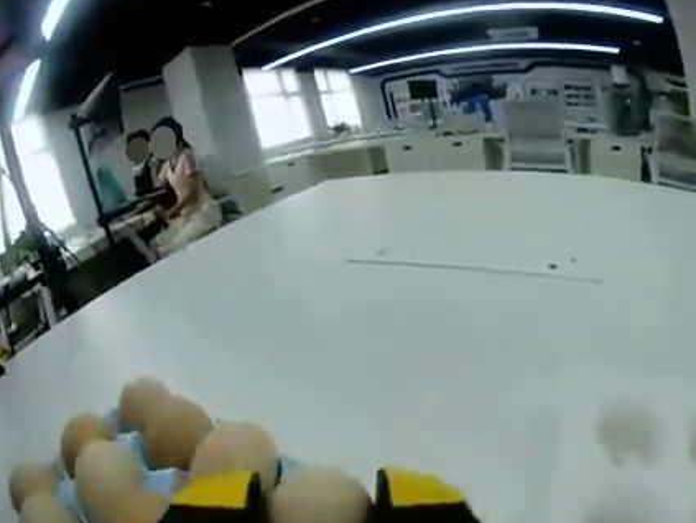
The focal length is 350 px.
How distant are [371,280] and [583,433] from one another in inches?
9.97

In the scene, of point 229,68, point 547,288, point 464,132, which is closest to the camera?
point 547,288

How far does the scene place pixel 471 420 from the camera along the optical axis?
16.8 centimetres

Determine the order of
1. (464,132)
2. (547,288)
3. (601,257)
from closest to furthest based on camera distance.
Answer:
(547,288)
(601,257)
(464,132)

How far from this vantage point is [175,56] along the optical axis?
346.5 centimetres

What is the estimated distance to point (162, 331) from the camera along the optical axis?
0.341m

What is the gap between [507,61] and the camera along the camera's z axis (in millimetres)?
5445

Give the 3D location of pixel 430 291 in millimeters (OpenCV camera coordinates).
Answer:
(76, 27, 312)

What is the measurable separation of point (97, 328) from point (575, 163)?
8.817 feet

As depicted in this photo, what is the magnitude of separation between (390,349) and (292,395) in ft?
0.258

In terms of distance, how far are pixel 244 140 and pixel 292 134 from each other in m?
1.563

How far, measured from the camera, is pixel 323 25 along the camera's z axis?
413.6cm

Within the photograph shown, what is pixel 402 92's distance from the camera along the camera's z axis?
6382 millimetres

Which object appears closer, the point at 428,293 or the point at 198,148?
the point at 428,293

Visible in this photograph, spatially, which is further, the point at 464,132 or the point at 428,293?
the point at 464,132

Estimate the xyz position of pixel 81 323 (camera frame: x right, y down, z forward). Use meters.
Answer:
(-0.428, 0.085, 0.428)

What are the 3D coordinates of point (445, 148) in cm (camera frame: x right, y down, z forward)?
(70.8, -83.3, 236.0)

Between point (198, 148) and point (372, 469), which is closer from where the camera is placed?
point (372, 469)

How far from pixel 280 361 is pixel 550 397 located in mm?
194

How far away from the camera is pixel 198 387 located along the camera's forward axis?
238mm

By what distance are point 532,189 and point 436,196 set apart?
19.9 centimetres

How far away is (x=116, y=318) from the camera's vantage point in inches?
16.27

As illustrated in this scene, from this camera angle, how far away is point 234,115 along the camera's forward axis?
3979 millimetres
